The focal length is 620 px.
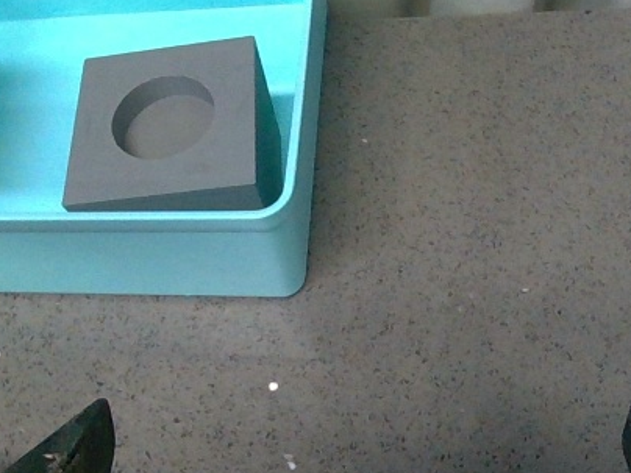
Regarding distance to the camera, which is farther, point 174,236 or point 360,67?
point 360,67

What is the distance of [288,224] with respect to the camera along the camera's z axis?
0.860 feet

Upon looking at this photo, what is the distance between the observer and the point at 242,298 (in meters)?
0.336

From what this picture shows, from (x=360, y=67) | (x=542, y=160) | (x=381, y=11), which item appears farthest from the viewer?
(x=381, y=11)

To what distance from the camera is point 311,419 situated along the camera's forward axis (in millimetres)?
300

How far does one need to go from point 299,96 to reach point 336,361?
13.2cm

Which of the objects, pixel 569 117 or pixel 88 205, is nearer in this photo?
pixel 88 205

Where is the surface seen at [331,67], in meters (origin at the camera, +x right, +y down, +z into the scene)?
(0.010, -0.109, 0.411)

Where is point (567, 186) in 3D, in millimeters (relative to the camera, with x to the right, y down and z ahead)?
(139, -27, 347)

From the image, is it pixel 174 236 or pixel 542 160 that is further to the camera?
pixel 542 160

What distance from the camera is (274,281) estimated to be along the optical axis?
0.309 meters

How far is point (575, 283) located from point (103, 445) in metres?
0.280

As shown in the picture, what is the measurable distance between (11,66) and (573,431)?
0.431m

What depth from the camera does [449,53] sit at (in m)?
0.405

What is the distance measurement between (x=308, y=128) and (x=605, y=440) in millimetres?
201

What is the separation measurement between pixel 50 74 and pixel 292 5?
175 millimetres

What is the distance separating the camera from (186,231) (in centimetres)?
26.0

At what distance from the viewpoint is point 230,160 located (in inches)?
11.08

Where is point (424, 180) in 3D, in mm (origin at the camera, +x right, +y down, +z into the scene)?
(62, -32, 360)

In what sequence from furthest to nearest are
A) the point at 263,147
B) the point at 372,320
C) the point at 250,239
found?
the point at 372,320
the point at 263,147
the point at 250,239

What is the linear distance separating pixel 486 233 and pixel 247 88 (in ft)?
0.484

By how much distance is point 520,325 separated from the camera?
31.1 cm

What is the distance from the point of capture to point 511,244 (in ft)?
1.094
